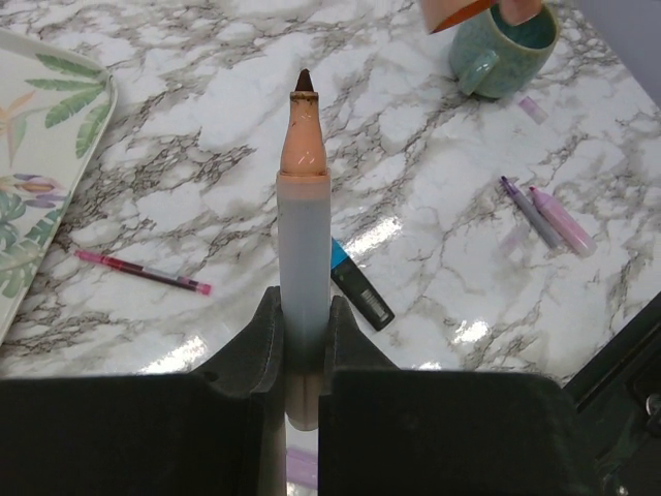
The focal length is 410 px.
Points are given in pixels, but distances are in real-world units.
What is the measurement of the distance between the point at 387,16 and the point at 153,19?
278mm

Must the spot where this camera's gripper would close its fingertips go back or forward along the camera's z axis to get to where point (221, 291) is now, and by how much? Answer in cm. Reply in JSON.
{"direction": "forward", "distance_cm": 21.3}

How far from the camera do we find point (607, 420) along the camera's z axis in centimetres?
41.3

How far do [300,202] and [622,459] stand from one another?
1.562ft

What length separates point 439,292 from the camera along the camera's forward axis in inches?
16.25

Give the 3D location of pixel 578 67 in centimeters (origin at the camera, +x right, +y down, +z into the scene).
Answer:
(34.7, -26.2, 56.6)

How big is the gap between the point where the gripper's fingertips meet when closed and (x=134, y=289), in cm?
25.7

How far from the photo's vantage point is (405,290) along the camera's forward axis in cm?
40.4

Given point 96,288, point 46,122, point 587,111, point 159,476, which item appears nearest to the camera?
point 159,476

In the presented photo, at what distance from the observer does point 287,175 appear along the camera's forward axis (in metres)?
0.101

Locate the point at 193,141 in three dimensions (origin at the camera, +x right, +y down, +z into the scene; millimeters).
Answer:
(-138, -111, 398)

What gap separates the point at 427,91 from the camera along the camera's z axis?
19.16 inches

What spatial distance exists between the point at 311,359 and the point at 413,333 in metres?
0.293

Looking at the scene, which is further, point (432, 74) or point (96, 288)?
point (432, 74)

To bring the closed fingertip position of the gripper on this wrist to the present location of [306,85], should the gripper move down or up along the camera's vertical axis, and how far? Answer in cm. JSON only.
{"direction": "up", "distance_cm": 6.1}

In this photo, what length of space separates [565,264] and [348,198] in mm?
263

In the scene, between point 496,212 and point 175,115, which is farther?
point 496,212

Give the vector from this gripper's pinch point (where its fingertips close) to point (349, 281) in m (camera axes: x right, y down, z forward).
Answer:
(0.022, 0.008, 0.229)

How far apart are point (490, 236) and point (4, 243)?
45.9cm

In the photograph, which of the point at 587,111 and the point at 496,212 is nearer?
the point at 496,212

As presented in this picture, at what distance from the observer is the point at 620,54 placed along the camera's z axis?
62.9 cm

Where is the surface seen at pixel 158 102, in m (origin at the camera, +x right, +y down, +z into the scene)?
(-0.175, -0.150, 0.401)

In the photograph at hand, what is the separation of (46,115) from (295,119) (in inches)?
14.90

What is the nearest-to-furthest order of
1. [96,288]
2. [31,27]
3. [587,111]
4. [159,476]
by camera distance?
[159,476], [96,288], [31,27], [587,111]

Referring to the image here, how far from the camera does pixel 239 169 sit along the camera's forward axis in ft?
1.314

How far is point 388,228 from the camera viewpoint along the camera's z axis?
420 millimetres

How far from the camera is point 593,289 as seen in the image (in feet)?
1.508
